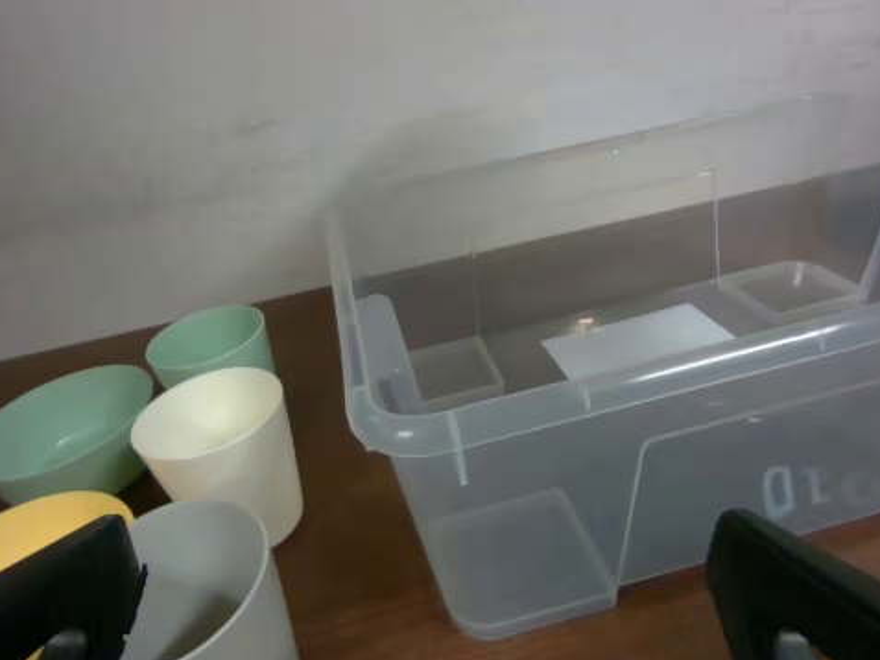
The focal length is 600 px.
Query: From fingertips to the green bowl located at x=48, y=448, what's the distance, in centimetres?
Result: 44.1
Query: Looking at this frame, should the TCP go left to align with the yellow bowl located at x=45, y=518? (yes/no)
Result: Yes
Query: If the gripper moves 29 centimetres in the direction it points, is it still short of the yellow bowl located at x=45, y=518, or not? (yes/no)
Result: No
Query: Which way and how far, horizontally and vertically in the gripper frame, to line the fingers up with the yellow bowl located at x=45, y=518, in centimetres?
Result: 20.4 left and 15.5 down
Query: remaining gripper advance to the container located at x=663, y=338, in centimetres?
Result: 31.9
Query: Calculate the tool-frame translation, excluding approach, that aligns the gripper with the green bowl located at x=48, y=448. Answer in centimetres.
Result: 27.9 left and 19.5 down
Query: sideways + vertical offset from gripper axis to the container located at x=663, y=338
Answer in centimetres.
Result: 17.0 right and 12.3 down
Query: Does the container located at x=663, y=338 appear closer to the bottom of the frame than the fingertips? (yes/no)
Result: No
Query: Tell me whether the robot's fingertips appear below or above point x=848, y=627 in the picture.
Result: Above
